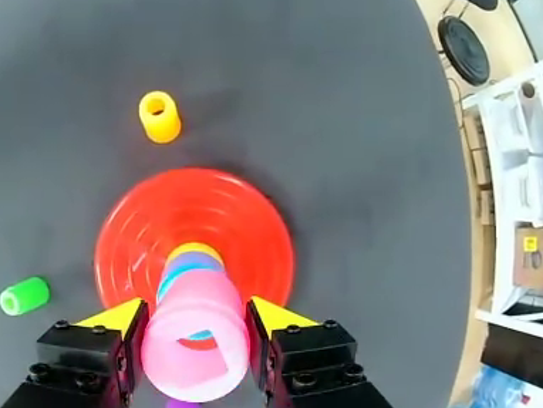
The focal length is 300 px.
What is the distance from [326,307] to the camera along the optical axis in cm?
27.9

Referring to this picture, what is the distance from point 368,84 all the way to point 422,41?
0.457ft

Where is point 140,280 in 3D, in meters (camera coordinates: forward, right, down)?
(0.219, -0.103, 0.063)

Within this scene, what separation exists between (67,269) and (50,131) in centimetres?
13.5

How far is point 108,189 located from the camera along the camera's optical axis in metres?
0.24

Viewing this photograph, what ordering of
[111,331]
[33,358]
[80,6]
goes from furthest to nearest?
1. [80,6]
2. [33,358]
3. [111,331]

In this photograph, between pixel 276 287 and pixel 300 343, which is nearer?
pixel 300 343

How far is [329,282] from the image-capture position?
28.1cm

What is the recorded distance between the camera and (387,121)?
30.5cm

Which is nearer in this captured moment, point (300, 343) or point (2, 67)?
point (300, 343)

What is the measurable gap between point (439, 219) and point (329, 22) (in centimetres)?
25.9

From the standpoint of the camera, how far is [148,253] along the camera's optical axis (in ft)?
0.73

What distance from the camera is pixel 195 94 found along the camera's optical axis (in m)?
0.26

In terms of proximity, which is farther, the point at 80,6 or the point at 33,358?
the point at 80,6

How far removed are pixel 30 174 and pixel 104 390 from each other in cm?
25.8

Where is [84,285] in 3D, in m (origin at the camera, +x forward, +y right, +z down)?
(0.227, -0.165, 0.076)

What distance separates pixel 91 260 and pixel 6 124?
175 mm

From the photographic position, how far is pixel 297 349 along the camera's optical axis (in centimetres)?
7.7

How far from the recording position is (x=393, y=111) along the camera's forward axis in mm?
308

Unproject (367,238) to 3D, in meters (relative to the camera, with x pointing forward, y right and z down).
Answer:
(0.292, 0.098, 0.034)

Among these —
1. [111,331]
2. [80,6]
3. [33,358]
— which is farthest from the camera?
[80,6]

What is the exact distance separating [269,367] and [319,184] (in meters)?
0.22

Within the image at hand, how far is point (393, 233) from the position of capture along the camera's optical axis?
0.984 feet
